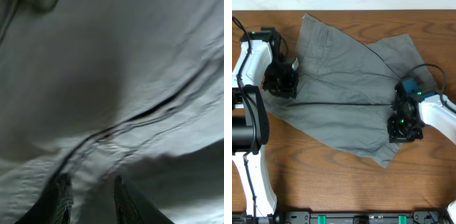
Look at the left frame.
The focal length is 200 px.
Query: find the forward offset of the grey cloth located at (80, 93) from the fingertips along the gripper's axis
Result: 2.0 centimeters
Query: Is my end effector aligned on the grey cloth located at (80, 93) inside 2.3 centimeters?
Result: nope
